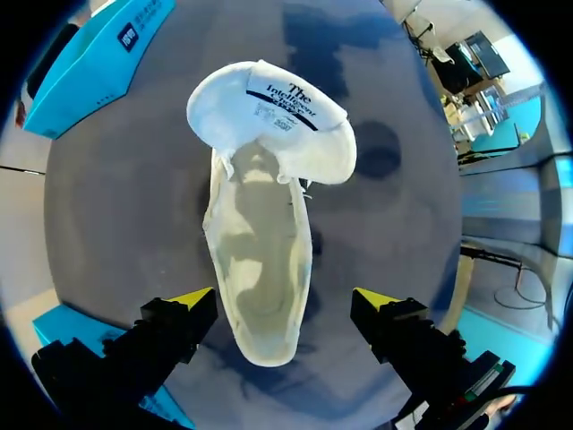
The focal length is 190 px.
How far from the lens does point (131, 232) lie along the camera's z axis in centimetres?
19.9

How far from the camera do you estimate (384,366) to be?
0.262m

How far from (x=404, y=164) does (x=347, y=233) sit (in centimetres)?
14.8

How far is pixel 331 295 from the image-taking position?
23.6 centimetres

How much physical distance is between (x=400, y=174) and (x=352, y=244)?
0.134 m

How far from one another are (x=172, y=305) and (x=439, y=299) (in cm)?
44.3

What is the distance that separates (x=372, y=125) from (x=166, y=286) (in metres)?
0.369

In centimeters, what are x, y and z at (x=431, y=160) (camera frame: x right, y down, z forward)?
(26.5, -10.6, 25.3)

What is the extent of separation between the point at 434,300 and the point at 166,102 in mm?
588

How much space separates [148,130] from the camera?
0.643 ft

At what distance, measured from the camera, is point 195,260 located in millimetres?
213

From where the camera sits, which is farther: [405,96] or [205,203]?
[405,96]

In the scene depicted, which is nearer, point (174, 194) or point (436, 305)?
point (174, 194)

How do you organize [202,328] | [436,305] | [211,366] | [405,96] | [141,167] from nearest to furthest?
[202,328] < [141,167] < [211,366] < [405,96] < [436,305]

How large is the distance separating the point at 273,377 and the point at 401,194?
0.356 m

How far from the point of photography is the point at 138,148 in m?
0.196

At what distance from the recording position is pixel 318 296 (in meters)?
0.234

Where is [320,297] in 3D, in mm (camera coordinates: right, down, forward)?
(48, 104, 234)

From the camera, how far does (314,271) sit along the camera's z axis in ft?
0.760

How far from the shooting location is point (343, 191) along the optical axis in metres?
0.233

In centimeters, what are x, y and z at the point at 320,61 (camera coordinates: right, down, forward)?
(5.7, -25.5, 22.2)

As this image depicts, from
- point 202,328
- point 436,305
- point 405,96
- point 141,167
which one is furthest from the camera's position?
point 436,305

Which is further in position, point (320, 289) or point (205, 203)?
point (320, 289)
